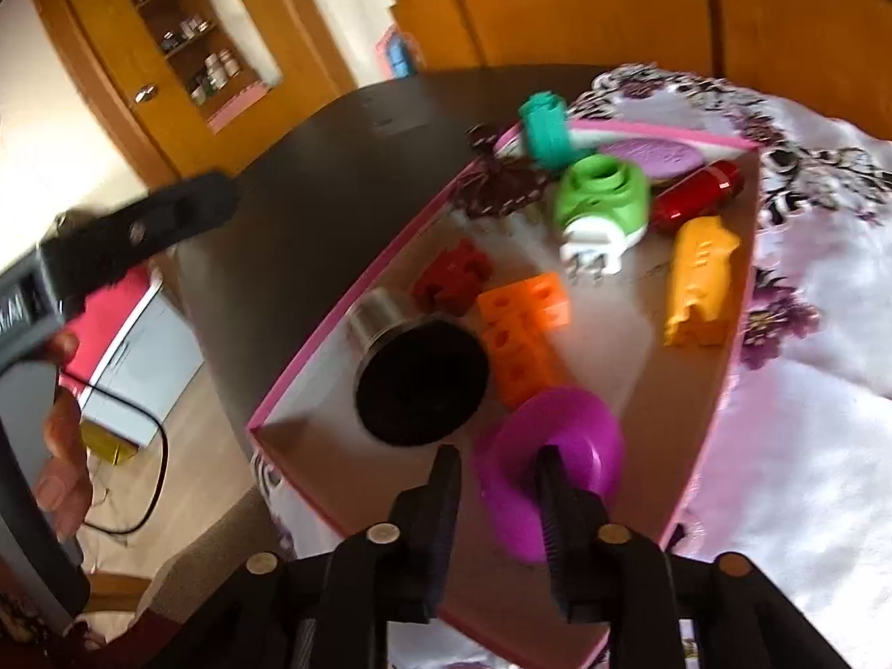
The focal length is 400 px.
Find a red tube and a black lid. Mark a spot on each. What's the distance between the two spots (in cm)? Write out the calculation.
Red tube: pixel (700, 197), depth ~ 19.5 cm
Black lid: pixel (421, 377), depth ~ 16.5 cm
Offset across the image ~ 17.5 cm
Depth offset = 19.5 - 16.5 = 3.0 cm
Total distance = sqrt(offset across the image**2 + depth offset**2) = sqrt(17.5**2 + 3.0**2) = 17.8 cm
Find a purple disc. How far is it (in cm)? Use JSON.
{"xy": [585, 438], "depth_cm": 12.2}
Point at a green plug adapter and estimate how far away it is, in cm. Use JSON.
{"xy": [602, 200], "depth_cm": 19.0}
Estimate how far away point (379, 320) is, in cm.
17.0
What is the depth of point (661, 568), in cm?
6.5
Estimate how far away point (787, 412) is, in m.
0.140
